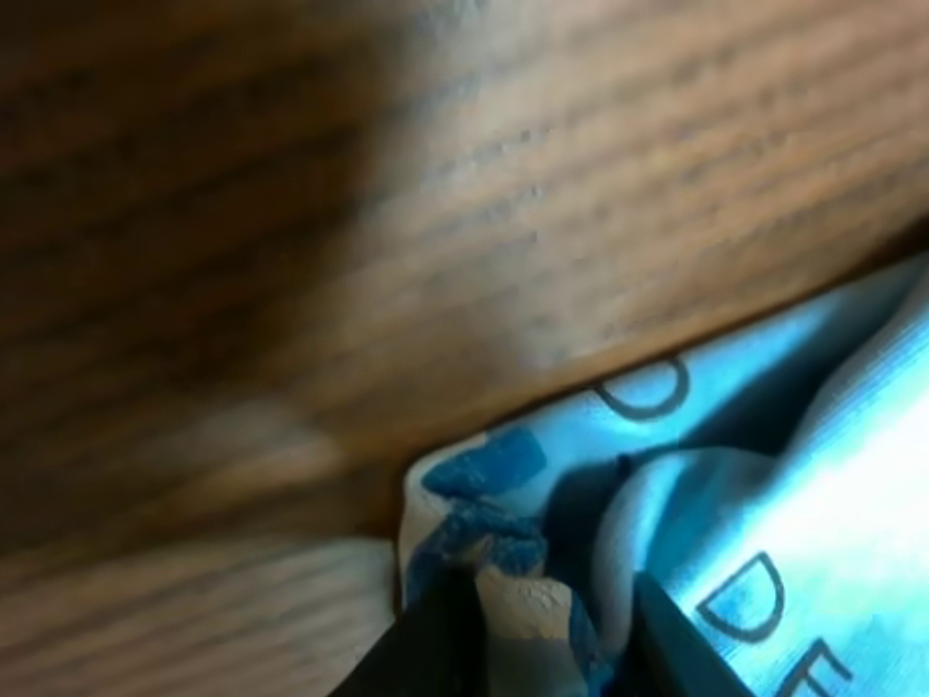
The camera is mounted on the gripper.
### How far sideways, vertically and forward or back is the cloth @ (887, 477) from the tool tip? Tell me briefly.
Move 2.4 inches right, 0.2 inches up and 0.9 inches forward.

